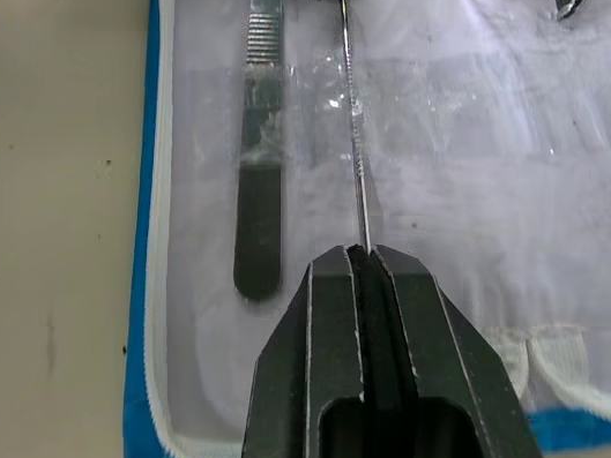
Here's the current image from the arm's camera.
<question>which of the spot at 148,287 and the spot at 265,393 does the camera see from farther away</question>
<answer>The spot at 148,287.</answer>
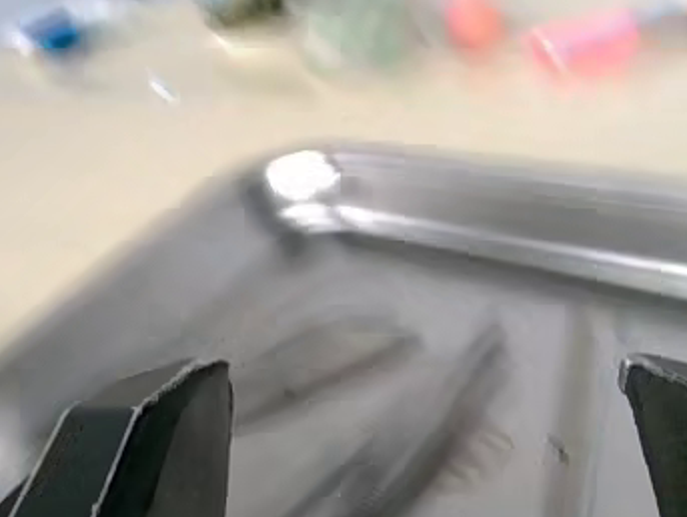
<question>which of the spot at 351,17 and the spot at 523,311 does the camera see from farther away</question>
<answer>The spot at 351,17.</answer>
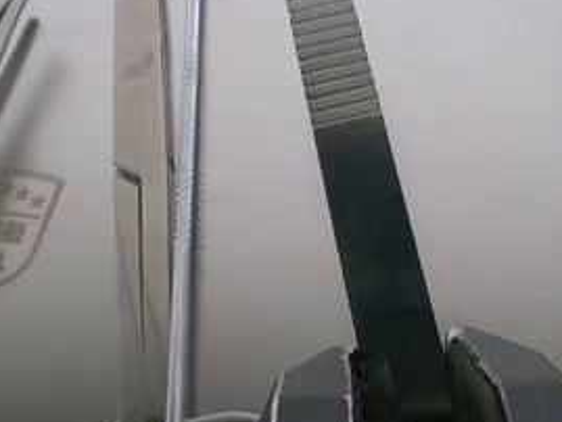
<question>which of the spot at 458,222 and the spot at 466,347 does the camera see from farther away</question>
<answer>The spot at 458,222.</answer>
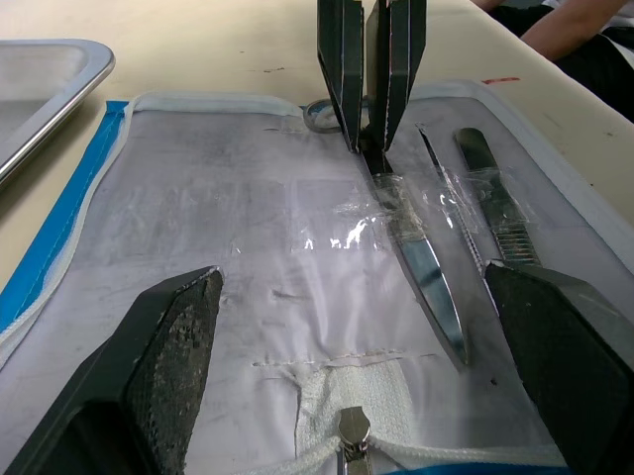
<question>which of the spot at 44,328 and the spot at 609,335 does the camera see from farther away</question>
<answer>The spot at 44,328.</answer>
